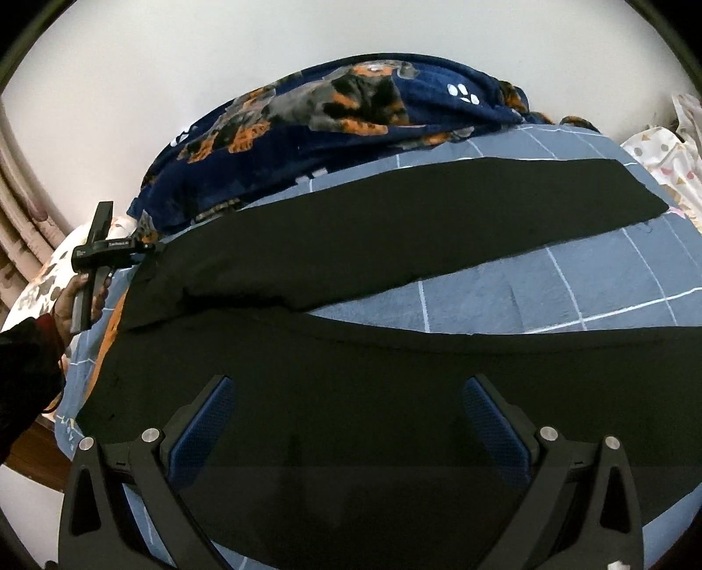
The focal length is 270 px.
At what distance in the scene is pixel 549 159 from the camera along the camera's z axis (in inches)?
10.48

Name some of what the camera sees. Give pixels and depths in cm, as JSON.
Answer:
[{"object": "bed", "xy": [549, 303], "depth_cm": 16.4}]

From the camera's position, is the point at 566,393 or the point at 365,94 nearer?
the point at 566,393

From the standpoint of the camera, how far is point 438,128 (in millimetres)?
328

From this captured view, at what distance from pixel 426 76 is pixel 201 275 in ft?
1.419

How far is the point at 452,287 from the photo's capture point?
20.0cm

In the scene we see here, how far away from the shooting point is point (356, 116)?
1.021 ft

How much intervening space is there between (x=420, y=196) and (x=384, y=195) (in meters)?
0.042

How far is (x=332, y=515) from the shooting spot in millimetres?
114

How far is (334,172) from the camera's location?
0.352 metres

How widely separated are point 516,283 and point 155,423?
0.333 metres

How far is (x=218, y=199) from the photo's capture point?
0.386 metres

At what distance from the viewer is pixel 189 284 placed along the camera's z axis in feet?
0.844

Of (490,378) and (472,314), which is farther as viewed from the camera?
(472,314)

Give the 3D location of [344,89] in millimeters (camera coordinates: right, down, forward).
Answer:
(-7, -295, 299)

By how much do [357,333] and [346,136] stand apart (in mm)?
284

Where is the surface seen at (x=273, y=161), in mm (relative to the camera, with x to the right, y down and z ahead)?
(-110, -198, 344)

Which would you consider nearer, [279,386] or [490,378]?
[490,378]
